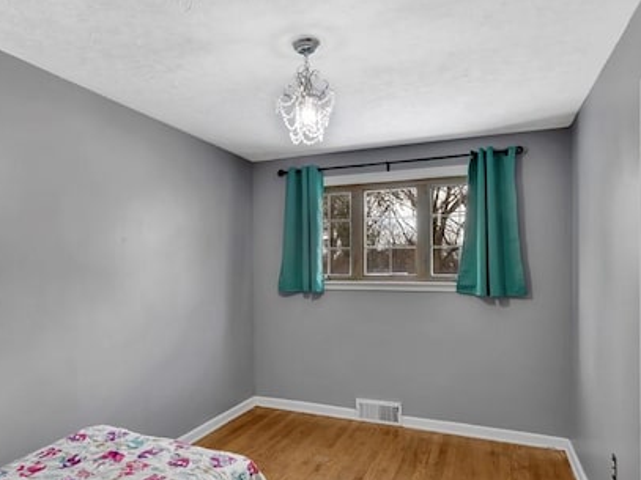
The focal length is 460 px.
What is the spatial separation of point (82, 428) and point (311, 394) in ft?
7.55

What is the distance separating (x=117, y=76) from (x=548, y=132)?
125 inches

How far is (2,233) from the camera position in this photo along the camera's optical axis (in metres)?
2.09

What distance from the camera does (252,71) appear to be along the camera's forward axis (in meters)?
2.53

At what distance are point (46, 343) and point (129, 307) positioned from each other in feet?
2.24

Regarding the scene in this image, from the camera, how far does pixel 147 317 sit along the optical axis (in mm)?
3086

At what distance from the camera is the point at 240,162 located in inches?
174

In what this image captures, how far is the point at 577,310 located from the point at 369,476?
6.09 feet

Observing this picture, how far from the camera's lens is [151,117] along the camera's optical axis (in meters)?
3.19

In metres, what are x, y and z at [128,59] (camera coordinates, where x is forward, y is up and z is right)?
(2.30, 0.92, -0.98)

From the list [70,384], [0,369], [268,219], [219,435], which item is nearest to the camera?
[0,369]

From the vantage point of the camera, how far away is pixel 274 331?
177 inches

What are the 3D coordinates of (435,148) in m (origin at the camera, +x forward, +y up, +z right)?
(4.12, 0.75, 0.93)

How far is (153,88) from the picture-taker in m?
2.70

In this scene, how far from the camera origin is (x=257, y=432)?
3830 millimetres

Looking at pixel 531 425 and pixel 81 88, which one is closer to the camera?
pixel 81 88

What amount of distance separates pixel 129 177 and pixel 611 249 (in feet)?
8.99

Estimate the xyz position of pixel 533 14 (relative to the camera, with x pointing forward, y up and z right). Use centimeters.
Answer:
(216, 93, 86)

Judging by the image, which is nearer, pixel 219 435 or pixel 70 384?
pixel 70 384

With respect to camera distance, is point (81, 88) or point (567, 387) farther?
point (567, 387)

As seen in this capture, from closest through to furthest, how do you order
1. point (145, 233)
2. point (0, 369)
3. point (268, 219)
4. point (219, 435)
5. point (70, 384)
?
1. point (0, 369)
2. point (70, 384)
3. point (145, 233)
4. point (219, 435)
5. point (268, 219)

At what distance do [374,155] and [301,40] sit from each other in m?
2.18

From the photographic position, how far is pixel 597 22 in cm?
226
